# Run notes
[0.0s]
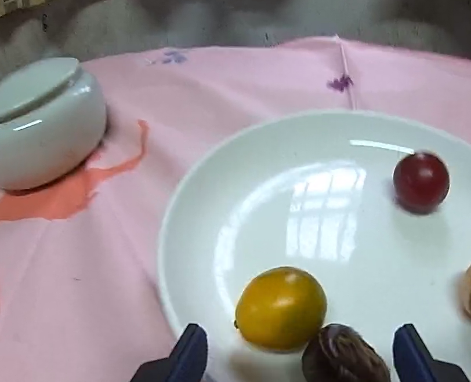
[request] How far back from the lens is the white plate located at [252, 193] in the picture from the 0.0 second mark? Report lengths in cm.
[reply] 24.2
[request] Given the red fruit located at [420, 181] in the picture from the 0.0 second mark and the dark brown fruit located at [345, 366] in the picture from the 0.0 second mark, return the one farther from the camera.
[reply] red fruit
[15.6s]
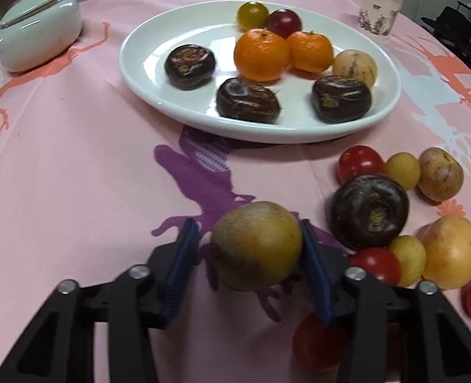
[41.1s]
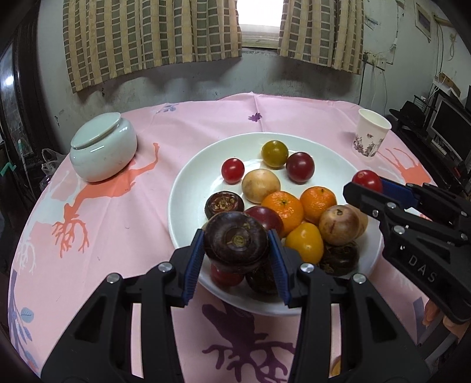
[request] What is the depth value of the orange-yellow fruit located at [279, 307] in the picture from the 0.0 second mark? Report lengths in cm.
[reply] 14.9
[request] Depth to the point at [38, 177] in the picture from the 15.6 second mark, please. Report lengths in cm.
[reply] 13.8
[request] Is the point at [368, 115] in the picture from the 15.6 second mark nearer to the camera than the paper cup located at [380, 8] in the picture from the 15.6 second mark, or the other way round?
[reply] point at [368, 115] in the picture from the 15.6 second mark
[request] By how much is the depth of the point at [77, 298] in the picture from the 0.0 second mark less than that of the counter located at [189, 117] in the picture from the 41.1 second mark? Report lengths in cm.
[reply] 16.1
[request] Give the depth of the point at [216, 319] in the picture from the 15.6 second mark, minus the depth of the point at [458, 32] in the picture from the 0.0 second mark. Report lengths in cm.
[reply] -65.9
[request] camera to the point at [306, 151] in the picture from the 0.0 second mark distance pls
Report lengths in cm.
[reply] 26.5
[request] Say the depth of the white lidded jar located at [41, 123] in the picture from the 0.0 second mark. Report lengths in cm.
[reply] 25.9
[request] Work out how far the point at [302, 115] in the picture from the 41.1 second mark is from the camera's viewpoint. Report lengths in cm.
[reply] 37.7
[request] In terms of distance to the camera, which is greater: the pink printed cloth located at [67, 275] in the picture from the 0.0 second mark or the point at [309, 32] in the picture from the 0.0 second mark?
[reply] point at [309, 32] in the picture from the 0.0 second mark
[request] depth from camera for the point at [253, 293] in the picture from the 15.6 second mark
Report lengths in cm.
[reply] 11.4
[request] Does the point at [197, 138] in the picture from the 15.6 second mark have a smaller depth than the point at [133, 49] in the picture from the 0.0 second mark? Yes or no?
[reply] Yes
